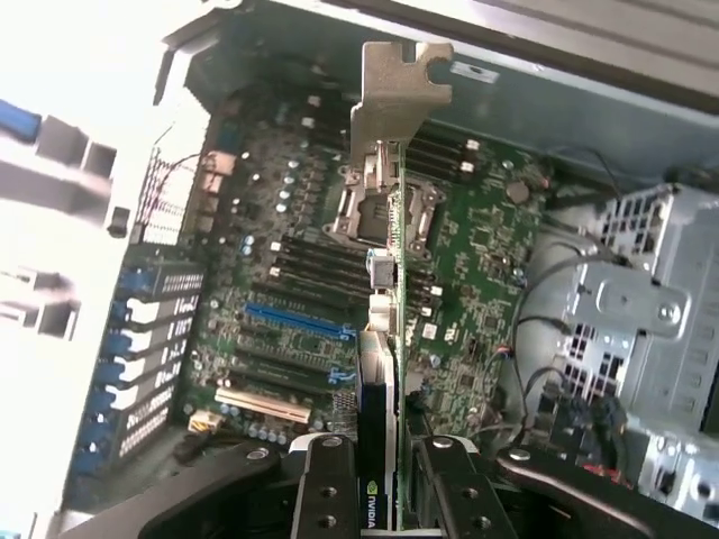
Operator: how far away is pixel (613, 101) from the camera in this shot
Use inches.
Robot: about 11 inches
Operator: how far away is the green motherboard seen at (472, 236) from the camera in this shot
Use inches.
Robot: about 16 inches
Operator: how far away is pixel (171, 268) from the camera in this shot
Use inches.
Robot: about 12 inches
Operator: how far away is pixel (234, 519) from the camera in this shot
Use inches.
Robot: about 4 inches
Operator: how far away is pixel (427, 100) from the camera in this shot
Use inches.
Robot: about 4 inches
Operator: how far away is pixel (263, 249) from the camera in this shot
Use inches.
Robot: about 16 inches
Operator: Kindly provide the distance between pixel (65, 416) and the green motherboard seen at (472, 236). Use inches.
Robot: about 13 inches
